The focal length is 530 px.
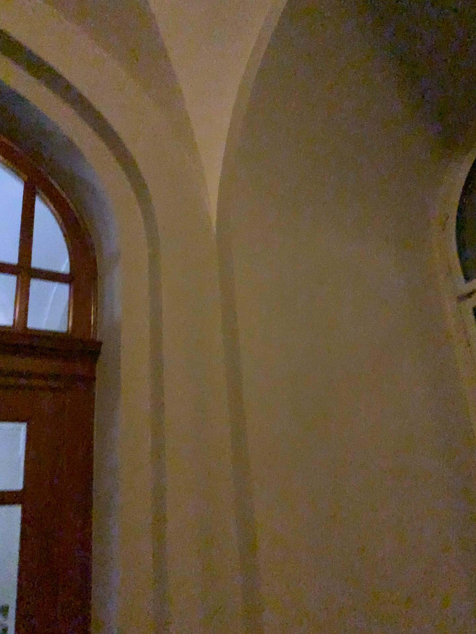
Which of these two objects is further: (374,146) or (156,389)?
(374,146)

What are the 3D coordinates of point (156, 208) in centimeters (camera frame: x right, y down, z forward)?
(-43, -55, 281)

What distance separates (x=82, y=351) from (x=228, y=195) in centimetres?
115

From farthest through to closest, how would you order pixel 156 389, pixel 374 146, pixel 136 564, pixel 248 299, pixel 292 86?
pixel 374 146
pixel 292 86
pixel 248 299
pixel 156 389
pixel 136 564

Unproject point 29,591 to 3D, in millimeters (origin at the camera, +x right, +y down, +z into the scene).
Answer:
(-908, 1236, 2312)

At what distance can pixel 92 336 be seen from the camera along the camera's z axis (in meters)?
2.76

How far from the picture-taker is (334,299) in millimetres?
2928

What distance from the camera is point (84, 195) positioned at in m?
2.94

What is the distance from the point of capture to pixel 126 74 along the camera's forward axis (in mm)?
2920

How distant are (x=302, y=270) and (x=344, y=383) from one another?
66 centimetres

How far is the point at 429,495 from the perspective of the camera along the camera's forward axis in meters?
2.70

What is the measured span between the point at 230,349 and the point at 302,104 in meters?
1.42

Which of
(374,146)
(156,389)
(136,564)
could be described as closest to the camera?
(136,564)

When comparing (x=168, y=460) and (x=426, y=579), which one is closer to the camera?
(x=168, y=460)

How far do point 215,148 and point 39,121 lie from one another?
3.15 feet

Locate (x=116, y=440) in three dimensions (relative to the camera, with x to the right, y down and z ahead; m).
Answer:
(-0.56, 0.61, 2.46)

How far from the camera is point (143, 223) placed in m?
2.81

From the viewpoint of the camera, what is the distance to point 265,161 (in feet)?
9.63

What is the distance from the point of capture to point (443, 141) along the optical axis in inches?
129

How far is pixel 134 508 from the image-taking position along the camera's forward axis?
2279mm

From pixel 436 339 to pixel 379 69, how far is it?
5.17ft

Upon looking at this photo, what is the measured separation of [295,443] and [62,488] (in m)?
1.13

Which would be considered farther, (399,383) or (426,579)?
(399,383)
